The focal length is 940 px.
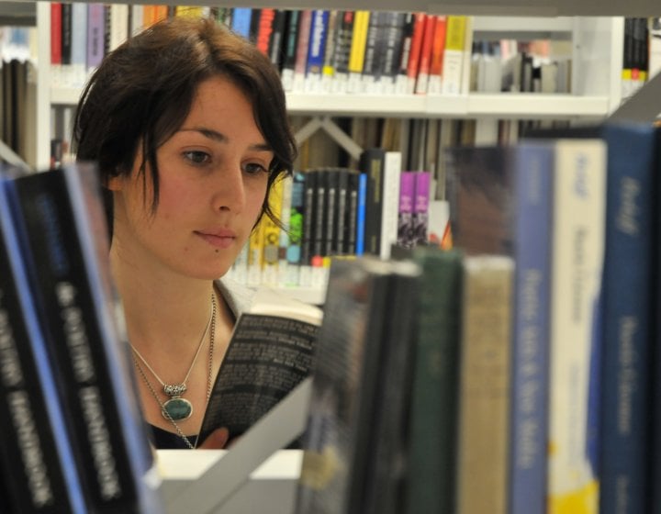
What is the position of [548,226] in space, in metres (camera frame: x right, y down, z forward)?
(0.12, -0.02, 0.52)

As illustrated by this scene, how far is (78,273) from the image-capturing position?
0.51m

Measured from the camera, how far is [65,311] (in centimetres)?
51

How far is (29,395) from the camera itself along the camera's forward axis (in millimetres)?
509

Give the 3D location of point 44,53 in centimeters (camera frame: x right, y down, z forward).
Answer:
(-76, -54, 249)

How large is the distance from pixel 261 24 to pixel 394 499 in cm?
223

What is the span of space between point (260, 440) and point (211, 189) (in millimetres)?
870

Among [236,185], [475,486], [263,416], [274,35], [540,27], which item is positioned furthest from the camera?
[540,27]

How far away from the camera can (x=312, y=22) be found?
2584mm

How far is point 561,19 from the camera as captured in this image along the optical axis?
3.03 metres

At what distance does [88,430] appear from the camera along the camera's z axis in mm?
516

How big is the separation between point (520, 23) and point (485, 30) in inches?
4.5

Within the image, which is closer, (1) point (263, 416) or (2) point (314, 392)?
(2) point (314, 392)

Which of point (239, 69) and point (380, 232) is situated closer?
point (239, 69)

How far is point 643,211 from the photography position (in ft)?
1.79

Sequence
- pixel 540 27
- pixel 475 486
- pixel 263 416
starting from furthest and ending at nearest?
pixel 540 27 → pixel 263 416 → pixel 475 486

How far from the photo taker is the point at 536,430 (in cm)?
52

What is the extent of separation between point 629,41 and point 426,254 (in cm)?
244

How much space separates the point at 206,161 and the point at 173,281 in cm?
22

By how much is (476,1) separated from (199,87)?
2.47 ft

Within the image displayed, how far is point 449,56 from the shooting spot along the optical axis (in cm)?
263

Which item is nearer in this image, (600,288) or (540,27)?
(600,288)

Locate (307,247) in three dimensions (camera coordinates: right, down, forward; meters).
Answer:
(-0.07, -0.03, 2.62)
